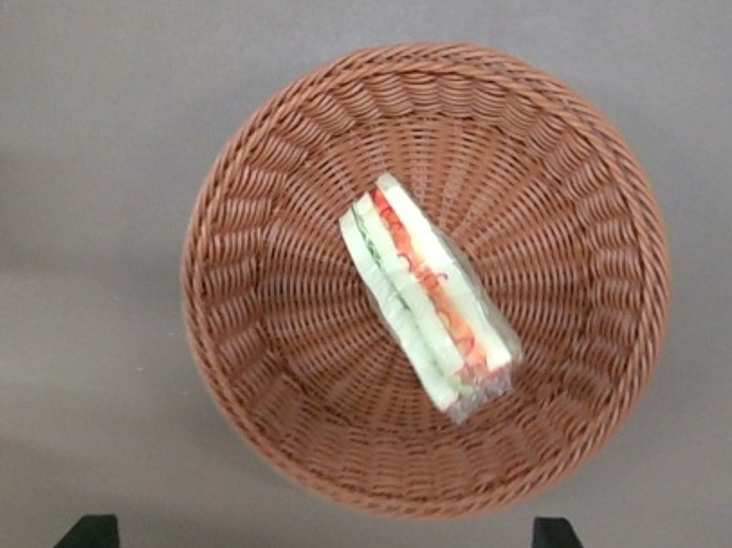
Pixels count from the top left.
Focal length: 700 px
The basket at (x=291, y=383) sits 479 mm from the camera.
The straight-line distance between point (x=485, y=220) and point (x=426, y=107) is 80 mm.
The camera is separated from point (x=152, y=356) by 499 mm.
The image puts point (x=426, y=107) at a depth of 436 mm.
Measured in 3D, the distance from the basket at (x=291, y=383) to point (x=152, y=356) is 104 mm.
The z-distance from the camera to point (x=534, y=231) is 448 mm.
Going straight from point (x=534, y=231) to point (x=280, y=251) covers 167 mm.
